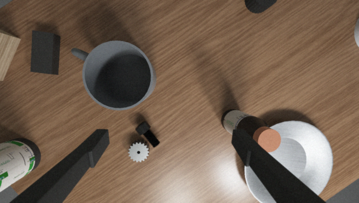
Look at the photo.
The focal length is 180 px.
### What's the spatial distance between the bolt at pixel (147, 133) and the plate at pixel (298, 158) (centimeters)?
Close to 30.7 cm.

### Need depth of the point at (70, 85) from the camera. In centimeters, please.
The depth is 31.0 cm.

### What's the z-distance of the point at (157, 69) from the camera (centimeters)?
I'd say 31.9 cm.

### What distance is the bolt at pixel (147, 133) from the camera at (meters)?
Somewhere near 0.312 m.

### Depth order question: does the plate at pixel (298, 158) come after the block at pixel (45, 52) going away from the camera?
yes

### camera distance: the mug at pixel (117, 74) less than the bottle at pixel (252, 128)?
no

